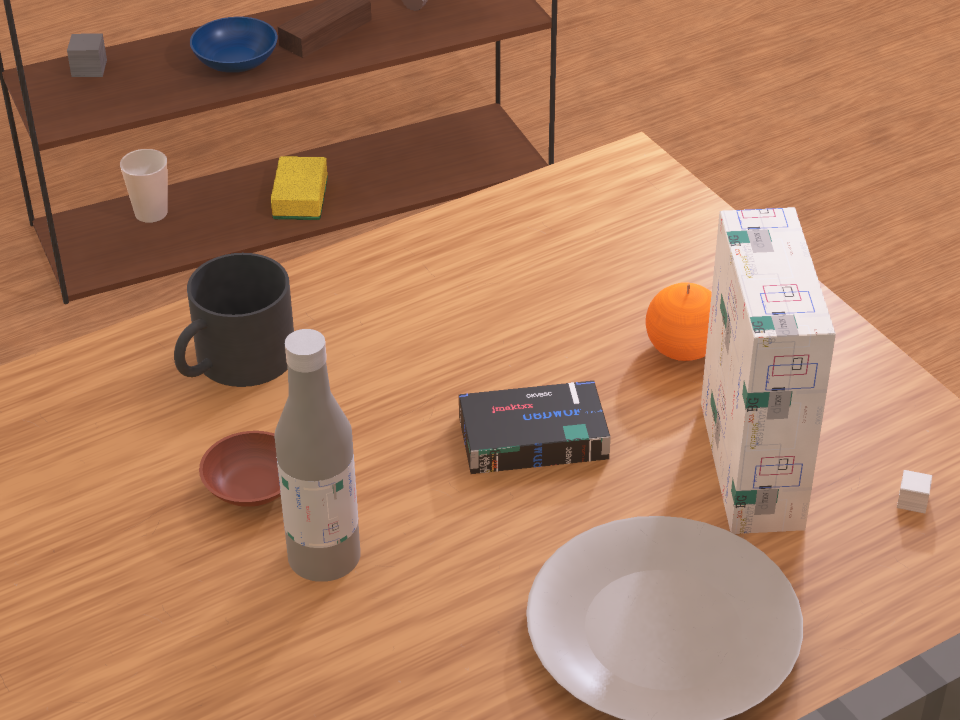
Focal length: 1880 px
Query: Give the depth of the block seen at (914, 491) relative to the camera. Report lengths in meters. Just the number.
Result: 1.56
Query: distance from camera to the mug seen at (241, 336), in meters? Just the number.
Result: 1.66
Query: how far away is the bottle seen at (316, 467) from the camera in this shot
Report lengths in meters. Just the number.
Result: 1.44
Query: In three-dimensional space, how far apart are the block seen at (914, 491) and the plate seen at (664, 620), in meters? Just the number.
Result: 0.25
Query: What's the depth to pixel (904, 499), in meters? Just the number.
Result: 1.57
Query: In the actual world, the mug seen at (241, 336) is how far from the bottle seen at (316, 467), in meters? Just the number.
Result: 0.26
Query: Judging from the image, how far is pixel (888, 389) from pixel (718, 664), in meters? Just the number.
Result: 0.37
Query: Tell me the distance from the viewpoint to the plate seen at (664, 620). Report lengths in meters. Just the number.
Result: 1.48
